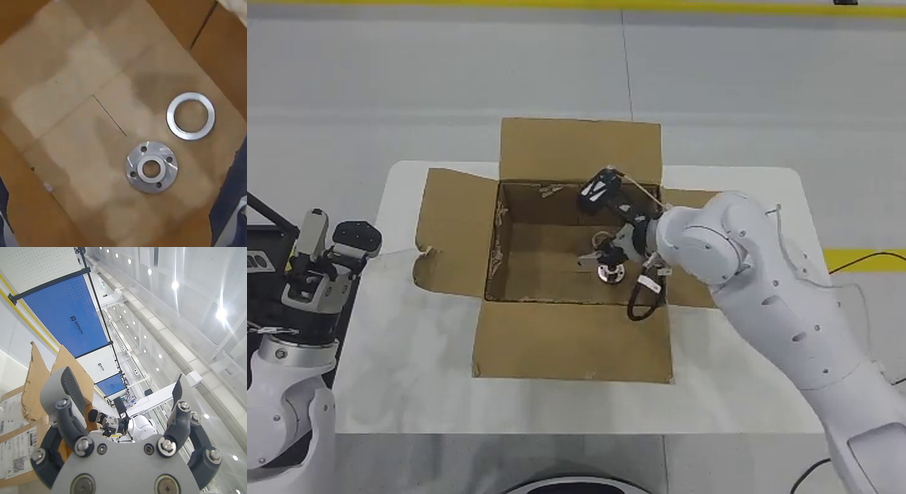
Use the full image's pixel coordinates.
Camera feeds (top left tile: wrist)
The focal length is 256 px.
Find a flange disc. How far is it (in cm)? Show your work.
Location: (151, 166)
Endpoints: (126, 162), (177, 173)
Size in pixels = √((177 − 126)² + (173 − 162)²) = 52 px
Actual size ≈ 5.7 cm
Distance from the camera = focal length × actual size ÷ size in pixels = 256 × 5.7 ÷ 52 = 28.1 cm
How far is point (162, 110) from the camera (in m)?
0.28
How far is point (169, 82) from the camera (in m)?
0.28
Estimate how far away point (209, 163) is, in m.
0.28
